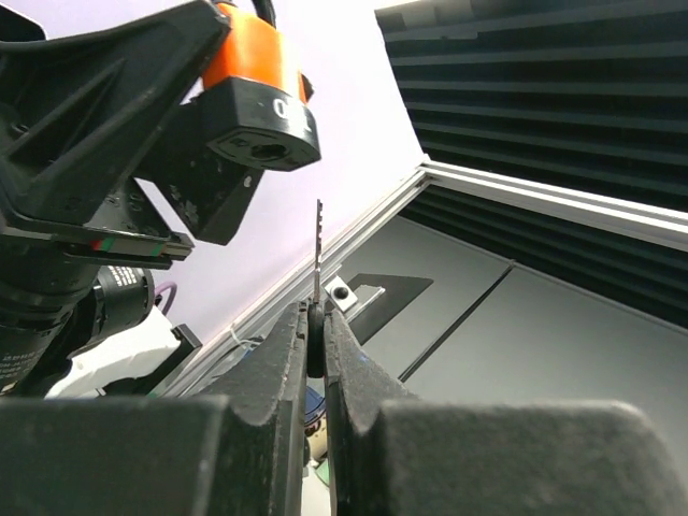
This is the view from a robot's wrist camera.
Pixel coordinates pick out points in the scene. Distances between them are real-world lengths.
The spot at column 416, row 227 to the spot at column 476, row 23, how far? 6.7 feet
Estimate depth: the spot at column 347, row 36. 2.4 feet
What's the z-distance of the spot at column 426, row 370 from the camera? 9.8 feet
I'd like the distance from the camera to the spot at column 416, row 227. 13.6 feet
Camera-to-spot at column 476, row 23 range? 7.5 feet
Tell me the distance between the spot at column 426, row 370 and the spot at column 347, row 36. 8.4 feet
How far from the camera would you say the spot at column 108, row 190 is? 0.5 feet
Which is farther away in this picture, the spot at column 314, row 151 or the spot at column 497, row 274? the spot at column 497, row 274
